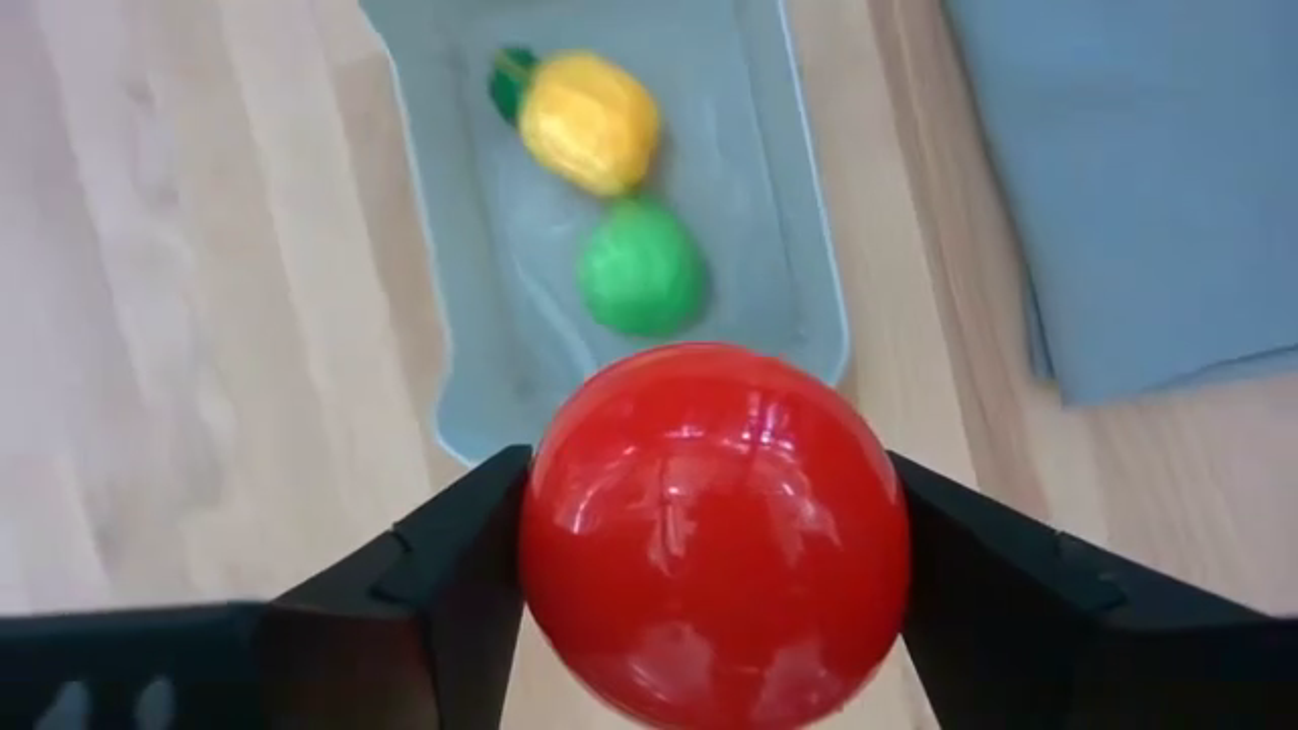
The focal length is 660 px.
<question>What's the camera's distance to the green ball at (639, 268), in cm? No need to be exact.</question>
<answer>24</answer>
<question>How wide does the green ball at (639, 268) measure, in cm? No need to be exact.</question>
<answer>5</answer>
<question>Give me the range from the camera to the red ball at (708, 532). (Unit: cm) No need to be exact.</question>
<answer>7</answer>
